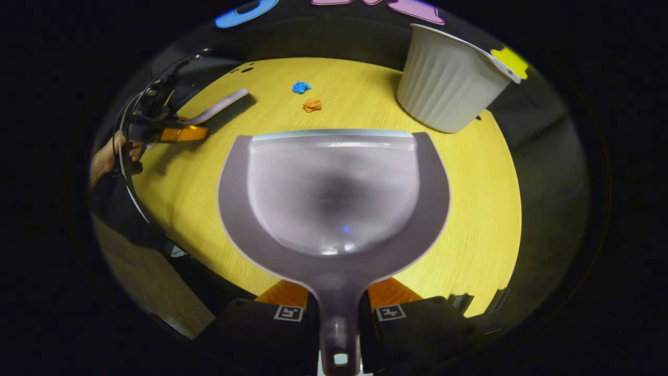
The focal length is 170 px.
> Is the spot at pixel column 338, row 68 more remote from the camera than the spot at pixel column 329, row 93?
yes
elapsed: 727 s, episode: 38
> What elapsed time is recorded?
727 s
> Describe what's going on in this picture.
A wide-angle wrist or gripper camera looks down on a yellow wood-look table, with a pale purple dustpan held in front of it. A second gripper on the left holds a brush, and blue and orange crumpled bits lie on the table. A light-colored ribbed bin is tipped at an angle at the upper right.
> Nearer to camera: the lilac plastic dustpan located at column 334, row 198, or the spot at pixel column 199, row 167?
The lilac plastic dustpan located at column 334, row 198.
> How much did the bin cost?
The photo can't tell me that.
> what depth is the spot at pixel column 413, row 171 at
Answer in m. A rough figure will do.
Roughly 0.16m from the viewpoint.
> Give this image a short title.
Two grippers tidying a table.
